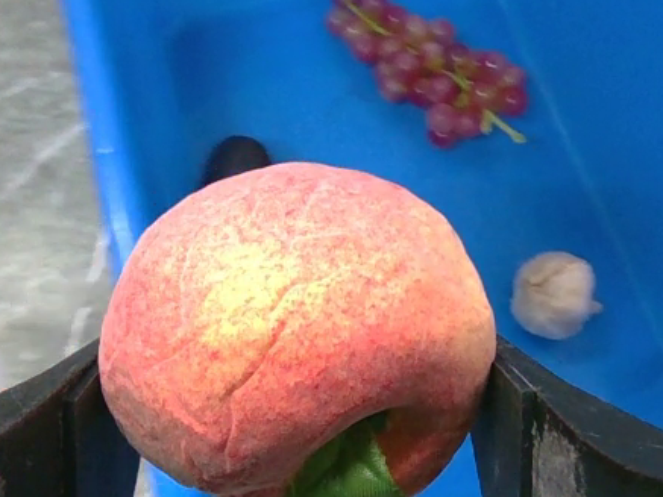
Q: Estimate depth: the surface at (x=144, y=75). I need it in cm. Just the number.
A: 36.3
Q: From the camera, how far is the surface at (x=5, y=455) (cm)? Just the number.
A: 7.7
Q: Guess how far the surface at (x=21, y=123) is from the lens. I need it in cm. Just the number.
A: 43.1
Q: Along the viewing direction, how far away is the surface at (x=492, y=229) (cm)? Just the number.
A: 40.4
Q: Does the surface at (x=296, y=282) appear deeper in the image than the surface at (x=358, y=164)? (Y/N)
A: N
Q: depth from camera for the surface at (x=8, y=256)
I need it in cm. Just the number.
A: 39.8
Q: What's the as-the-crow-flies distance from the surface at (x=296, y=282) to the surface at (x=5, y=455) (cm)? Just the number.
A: 4.4
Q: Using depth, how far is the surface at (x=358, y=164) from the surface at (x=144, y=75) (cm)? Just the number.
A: 13.8
